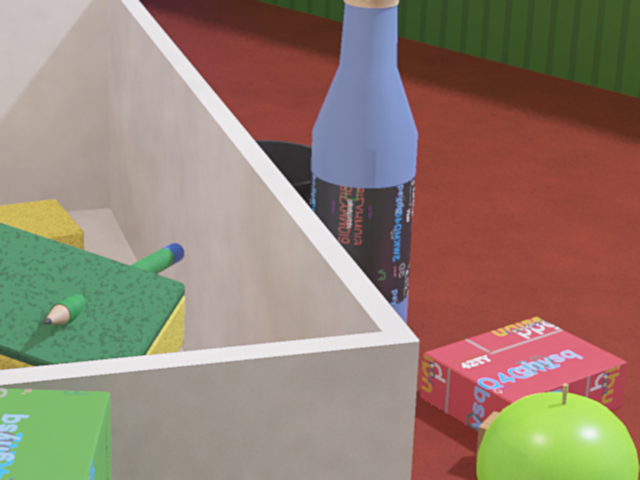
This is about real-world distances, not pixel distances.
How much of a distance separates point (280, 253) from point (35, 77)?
0.45 m

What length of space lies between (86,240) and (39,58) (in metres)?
0.13

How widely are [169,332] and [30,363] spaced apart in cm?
6.4

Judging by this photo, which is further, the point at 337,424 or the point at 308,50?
the point at 308,50

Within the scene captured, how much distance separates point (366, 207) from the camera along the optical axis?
90.8cm

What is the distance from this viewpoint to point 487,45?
1592mm

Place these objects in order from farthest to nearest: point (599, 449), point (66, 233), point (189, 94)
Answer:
point (66, 233), point (189, 94), point (599, 449)

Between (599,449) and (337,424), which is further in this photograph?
(599,449)

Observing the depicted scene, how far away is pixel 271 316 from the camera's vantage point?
754 millimetres

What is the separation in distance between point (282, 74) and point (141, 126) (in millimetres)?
506

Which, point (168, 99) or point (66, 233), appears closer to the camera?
point (168, 99)

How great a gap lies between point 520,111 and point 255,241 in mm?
708

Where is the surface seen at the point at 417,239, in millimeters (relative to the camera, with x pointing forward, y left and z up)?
(1145, -69, 0)

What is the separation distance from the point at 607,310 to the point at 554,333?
11.6 cm

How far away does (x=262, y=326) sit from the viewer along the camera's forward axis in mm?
772

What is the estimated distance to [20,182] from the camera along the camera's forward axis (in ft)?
3.76

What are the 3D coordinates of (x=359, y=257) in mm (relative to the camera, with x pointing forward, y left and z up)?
(919, -22, -10)

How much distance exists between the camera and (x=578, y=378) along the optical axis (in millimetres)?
885

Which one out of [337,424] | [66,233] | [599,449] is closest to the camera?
[337,424]

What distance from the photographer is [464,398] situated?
887mm

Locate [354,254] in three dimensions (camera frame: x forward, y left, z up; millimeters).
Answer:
(919, -20, -8)

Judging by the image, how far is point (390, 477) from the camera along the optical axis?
2.006 feet

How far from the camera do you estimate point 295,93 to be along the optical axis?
146.6 cm
